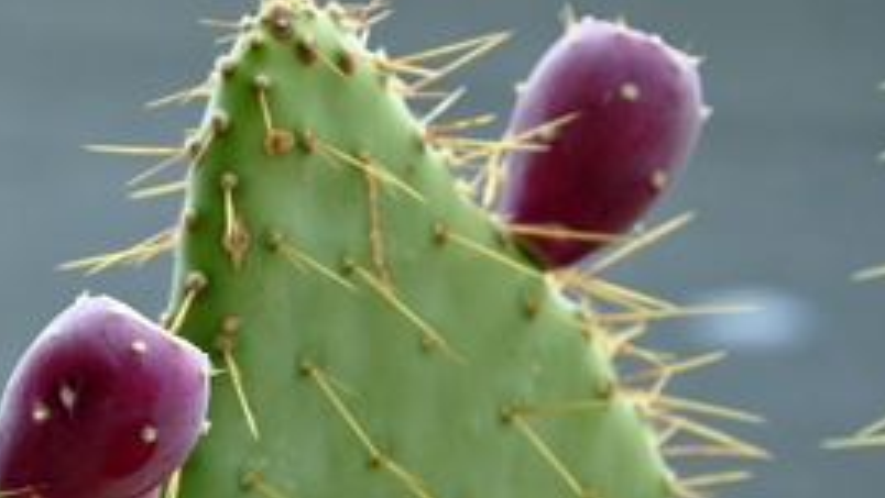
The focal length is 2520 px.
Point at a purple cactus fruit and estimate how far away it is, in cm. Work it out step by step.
Pixel: (599, 136)
Edges: (533, 252), (655, 37)
Size in the image = √((655 − 533)² + (252 − 37)²) = 247 px
True size ≈ 6.2 cm
Distance from the camera = focal length × true size ÷ size in the image = 2520 × 6.2 ÷ 247 = 63.3 cm
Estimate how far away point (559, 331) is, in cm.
65.1
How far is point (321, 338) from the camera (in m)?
0.601
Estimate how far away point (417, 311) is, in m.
0.622
